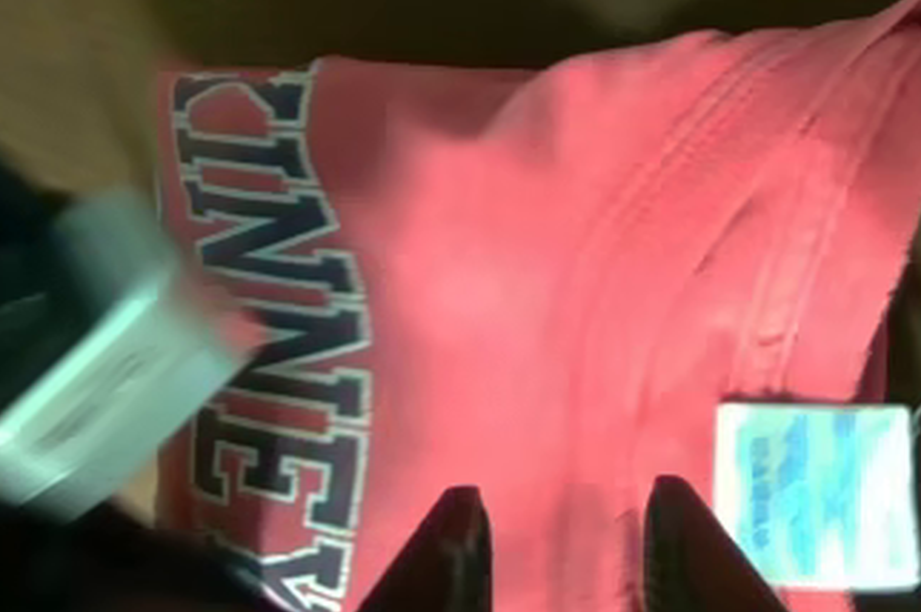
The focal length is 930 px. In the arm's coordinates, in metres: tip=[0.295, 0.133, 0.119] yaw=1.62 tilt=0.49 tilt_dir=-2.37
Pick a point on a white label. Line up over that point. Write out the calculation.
White label: pixel (813, 461)
Going straight down, the gripper lands at: (711, 379)
Offset right in the image ≈ 0.019 m
Offset up in the image ≈ -0.012 m
Image right, in the arm's axes = (cos(yaw), sin(yaw)) = (cos(1.62), sin(1.62)) = (-0.049, 0.999)
Image up, in the arm's axes = (-sin(yaw), cos(yaw)) = (-0.999, -0.049)
Move = offset right × image right + offset up × image up = 0.019 × (-0.049, 0.999) + (-0.012) × (-0.999, -0.049) = (0.011, 0.020) m
Goal = tip + move = (0.295, 0.133) + (0.011, 0.020) = (0.306, 0.153) m
Length of the move = √(0.011² + 0.020²) = 0.023 m
Already lined up (within 0.02 m)? 0.023 ≥ 0.02, so no
